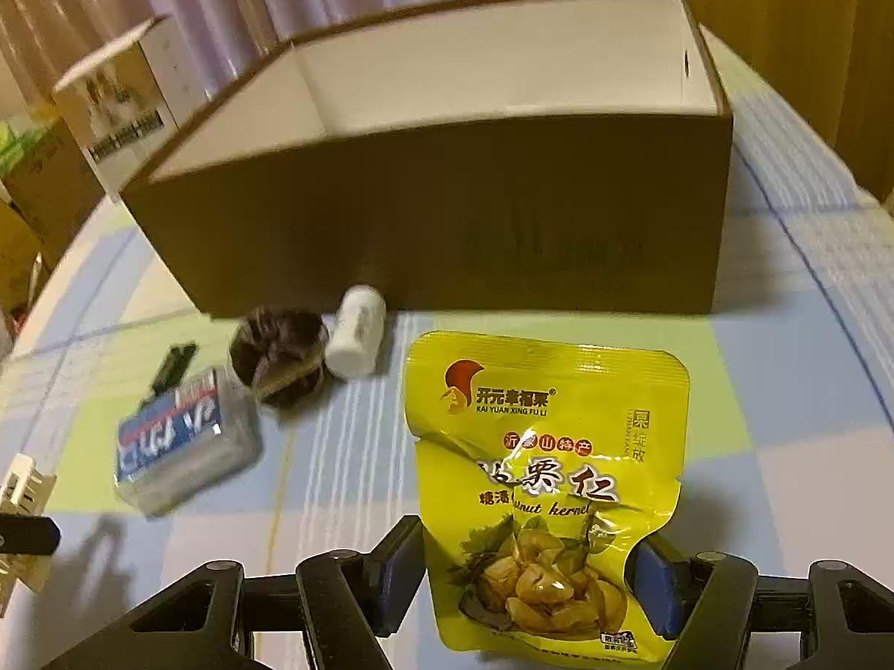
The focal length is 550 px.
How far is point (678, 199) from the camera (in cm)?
21.9
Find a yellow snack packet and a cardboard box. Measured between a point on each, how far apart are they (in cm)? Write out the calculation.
Yellow snack packet: pixel (549, 453), depth ≈ 14.0 cm
Cardboard box: pixel (537, 146), depth ≈ 20.9 cm
Difference across the image ≈ 11.7 cm
Depth difference = 20.9 - 14.0 = 6.9 cm
Total distance = sqrt(difference across the image^2 + depth difference^2) = sqrt(11.7^2 + 6.9^2) = 13.6 cm
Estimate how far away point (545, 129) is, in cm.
20.1
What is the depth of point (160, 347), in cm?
34.1
